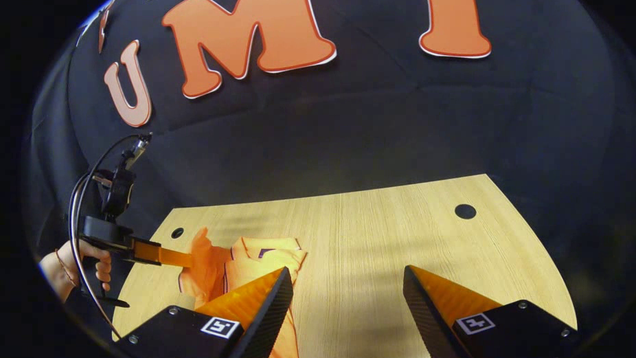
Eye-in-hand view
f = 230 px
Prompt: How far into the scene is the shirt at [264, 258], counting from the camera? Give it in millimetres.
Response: That's 417 millimetres.

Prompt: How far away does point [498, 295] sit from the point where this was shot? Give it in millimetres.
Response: Point [498, 295] sits about 209 millimetres away.

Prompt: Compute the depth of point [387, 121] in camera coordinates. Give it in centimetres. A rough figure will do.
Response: About 43 centimetres.

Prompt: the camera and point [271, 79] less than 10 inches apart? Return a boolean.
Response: false

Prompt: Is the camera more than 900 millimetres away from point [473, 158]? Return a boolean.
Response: false

